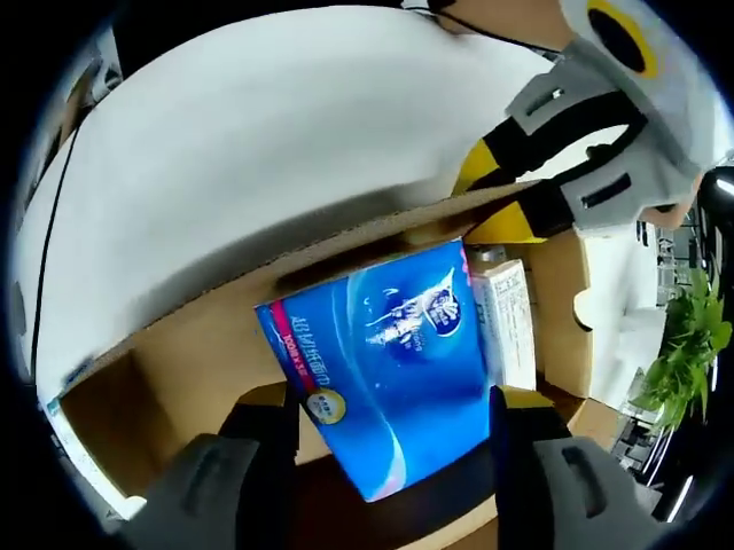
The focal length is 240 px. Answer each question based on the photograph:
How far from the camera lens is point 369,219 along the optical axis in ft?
0.508

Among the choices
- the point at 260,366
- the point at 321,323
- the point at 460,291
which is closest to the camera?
the point at 321,323

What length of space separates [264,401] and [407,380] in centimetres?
6.2

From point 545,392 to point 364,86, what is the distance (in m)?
0.277

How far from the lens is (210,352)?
0.120 m

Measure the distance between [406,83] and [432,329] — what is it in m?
0.200

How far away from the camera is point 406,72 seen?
0.514 feet

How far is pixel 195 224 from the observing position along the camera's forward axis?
117 mm

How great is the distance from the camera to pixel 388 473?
0.327 feet

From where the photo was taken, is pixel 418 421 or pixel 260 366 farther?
pixel 260 366

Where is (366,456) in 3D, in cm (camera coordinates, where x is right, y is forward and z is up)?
(-0.8, 9.5, -8.6)

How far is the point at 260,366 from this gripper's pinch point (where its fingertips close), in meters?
0.087

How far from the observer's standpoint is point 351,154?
14.8 cm

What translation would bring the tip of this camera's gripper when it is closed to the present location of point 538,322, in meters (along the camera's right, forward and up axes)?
(0.098, 0.014, 0.026)

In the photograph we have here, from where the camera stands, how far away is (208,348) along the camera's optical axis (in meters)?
0.120

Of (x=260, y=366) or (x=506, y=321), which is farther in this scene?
(x=260, y=366)

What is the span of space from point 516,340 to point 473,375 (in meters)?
0.031

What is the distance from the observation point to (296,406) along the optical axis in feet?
0.312

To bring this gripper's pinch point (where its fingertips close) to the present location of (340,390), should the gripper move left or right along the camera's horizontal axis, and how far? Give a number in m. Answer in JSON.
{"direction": "left", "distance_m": 0.028}

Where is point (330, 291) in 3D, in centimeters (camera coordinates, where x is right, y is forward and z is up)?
(-1.8, 8.6, -0.4)

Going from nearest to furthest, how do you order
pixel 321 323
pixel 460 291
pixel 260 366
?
pixel 321 323 → pixel 460 291 → pixel 260 366

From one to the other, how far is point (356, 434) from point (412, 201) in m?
0.148

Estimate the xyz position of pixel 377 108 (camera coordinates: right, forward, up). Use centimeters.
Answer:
(-0.3, 15.1, 13.2)

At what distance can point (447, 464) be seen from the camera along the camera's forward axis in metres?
0.115

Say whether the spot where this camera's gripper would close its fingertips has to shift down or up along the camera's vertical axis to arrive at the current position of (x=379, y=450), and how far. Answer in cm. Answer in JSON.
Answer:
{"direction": "down", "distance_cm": 2.8}

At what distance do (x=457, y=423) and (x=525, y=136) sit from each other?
154 millimetres

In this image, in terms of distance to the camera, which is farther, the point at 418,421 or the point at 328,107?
the point at 328,107
